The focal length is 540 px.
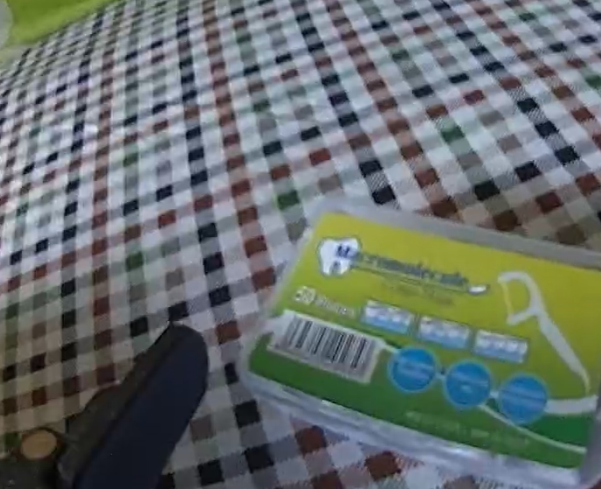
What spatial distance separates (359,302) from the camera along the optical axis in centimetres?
11.1

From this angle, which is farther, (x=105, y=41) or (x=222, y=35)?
(x=105, y=41)

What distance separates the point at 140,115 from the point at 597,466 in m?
0.203

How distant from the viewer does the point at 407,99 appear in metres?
0.176

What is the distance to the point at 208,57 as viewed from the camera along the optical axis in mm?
223

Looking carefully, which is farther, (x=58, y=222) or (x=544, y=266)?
(x=58, y=222)

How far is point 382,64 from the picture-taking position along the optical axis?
19.1 centimetres

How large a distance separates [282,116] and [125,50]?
112 mm

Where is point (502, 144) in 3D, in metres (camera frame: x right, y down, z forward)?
(0.062, -0.030, 0.153)

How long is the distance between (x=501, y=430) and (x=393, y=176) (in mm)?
91

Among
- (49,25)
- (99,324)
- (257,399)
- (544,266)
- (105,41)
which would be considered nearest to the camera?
(544,266)

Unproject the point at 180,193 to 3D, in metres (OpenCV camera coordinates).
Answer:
(-0.042, -0.016, 0.182)

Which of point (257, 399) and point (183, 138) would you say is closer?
point (257, 399)

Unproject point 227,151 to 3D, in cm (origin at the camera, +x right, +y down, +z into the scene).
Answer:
(-2.6, -3.2, 18.6)

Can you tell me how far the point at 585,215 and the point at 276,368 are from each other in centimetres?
9.3

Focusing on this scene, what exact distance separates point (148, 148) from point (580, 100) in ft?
0.524

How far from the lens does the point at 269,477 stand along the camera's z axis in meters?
0.122

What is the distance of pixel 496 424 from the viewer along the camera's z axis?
9.0 centimetres

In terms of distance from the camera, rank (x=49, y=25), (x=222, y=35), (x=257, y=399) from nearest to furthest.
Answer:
(x=257, y=399), (x=222, y=35), (x=49, y=25)

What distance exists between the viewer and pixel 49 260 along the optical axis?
0.184 metres

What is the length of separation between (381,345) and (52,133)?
194mm

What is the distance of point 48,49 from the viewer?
0.277 metres

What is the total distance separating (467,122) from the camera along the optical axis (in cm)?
16.2
